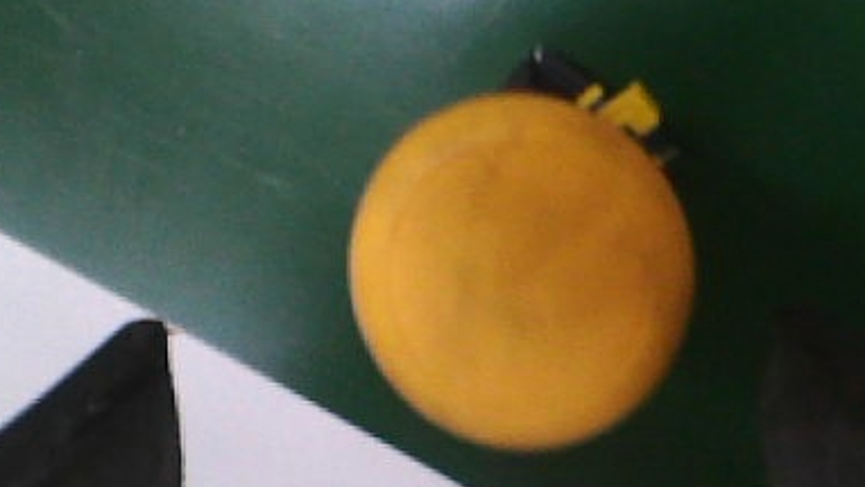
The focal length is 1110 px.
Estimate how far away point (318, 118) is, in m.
0.197
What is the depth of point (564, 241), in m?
0.124
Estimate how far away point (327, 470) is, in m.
0.278
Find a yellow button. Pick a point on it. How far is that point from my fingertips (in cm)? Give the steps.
Where the fingertips would meet: pixel (496, 402), depth: about 11.7 cm
Yellow button: pixel (524, 275), depth: about 12.3 cm
Forward = object depth - fingertip depth = 12.3 - 11.7 = 0.6 cm
Right of the fingertips: about 0.3 cm
Down from the fingertips: about -1.2 cm
Total distance = sqrt(forward^2 + right^2 + down^2) = sqrt(0.6^2 + 0.3^2 + (-1.2)^2) = 1.4 cm
